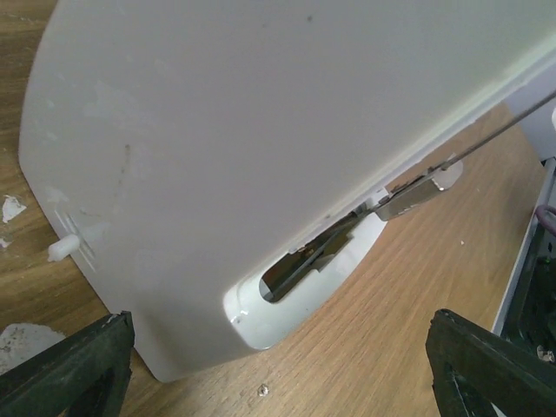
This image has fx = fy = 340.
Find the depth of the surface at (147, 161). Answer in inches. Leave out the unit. 3.2
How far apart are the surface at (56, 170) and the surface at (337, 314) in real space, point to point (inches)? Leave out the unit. 5.5
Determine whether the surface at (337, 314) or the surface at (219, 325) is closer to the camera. surface at (219, 325)
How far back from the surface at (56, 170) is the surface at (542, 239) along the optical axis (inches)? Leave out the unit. 10.1
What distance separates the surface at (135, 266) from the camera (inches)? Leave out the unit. 3.9
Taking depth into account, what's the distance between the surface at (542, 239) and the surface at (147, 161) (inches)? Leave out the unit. 16.7
